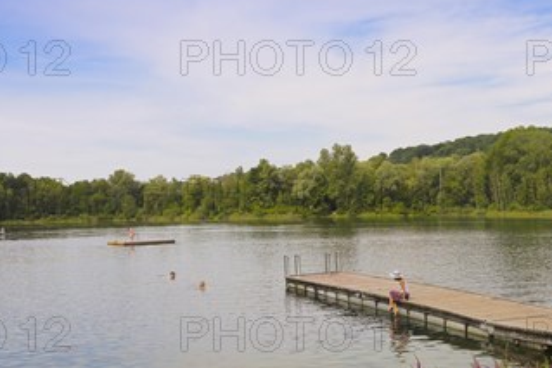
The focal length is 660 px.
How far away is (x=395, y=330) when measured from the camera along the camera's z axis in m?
23.1

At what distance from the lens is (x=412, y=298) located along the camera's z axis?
2590cm

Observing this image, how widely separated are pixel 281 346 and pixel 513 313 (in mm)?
7926

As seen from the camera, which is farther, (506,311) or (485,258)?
(485,258)

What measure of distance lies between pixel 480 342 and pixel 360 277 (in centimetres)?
1451

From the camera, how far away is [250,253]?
5883 cm

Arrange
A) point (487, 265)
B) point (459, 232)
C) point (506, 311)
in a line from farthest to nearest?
point (459, 232)
point (487, 265)
point (506, 311)

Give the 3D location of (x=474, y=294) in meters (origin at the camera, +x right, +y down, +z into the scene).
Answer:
(8.18, 4.54, 26.02)

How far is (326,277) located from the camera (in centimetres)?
3507

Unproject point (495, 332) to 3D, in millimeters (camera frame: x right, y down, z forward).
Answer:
(6868, 4647, 19634)

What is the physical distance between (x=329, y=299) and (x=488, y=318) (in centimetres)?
1181

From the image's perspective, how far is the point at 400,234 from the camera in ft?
256

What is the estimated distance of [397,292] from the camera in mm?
25000

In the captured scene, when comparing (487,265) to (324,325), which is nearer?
(324,325)

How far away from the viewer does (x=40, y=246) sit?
75284mm

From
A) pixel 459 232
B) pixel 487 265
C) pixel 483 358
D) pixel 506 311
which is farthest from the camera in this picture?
pixel 459 232

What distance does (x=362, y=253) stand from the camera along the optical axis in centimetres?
5438

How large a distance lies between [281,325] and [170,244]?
163 feet

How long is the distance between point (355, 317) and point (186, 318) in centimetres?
702

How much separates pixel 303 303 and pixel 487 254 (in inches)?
873

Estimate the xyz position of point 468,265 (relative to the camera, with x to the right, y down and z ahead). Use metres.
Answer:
(12.68, 5.36, 42.00)

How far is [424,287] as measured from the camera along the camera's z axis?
94.7 ft

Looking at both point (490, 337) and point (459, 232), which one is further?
point (459, 232)
